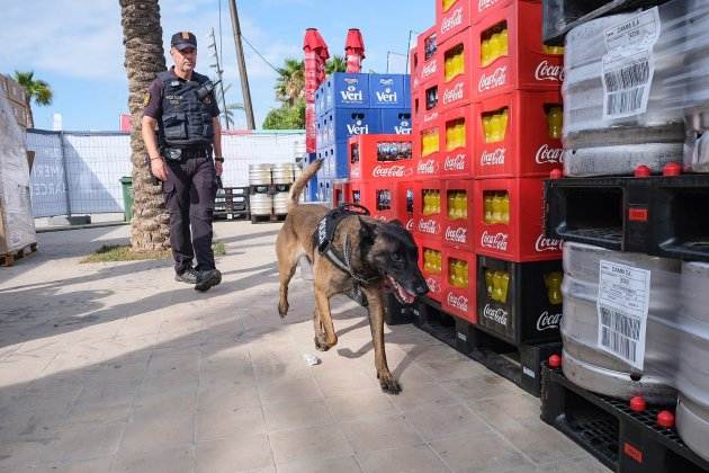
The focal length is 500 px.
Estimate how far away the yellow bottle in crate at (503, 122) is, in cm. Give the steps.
Edge pixels: (502, 107), (502, 141)
Real size ≈ 18.8 cm
Apparent size = 141 - 107 = 34 px
Distance from the camera = focal length * real size / apparent size = 500 * 18.8 / 34 = 276.5 cm
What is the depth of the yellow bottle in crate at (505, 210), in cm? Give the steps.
Edge pixels: (505, 192), (505, 223)
Real size ≈ 17.5 cm
Apparent size = 223 - 192 = 31 px
Distance from the camera = focal length * real size / apparent size = 500 * 17.5 / 31 = 282.3 cm
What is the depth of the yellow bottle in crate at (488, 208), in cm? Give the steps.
Edge pixels: (488, 193), (488, 223)
Real size ≈ 17.5 cm
Apparent size = 223 - 193 = 30 px
Distance from the camera = focal length * real size / apparent size = 500 * 17.5 / 30 = 291.7 cm
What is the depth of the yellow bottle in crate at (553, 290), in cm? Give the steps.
Edge pixels: (553, 271), (553, 304)
Real size ≈ 18.2 cm
Apparent size = 304 - 271 = 33 px
Distance from the camera = focal length * real size / apparent size = 500 * 18.2 / 33 = 275.8 cm
